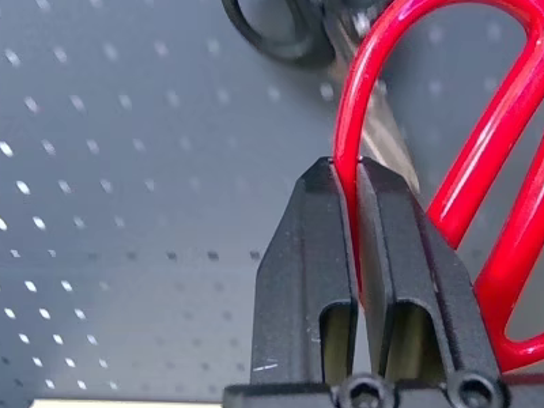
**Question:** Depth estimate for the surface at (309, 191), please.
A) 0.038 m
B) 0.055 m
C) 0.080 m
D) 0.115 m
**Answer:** D) 0.115 m

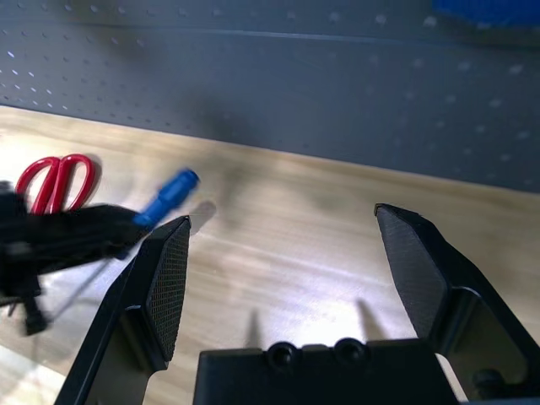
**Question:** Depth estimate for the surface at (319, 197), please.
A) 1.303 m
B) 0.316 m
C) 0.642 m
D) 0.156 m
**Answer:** B) 0.316 m

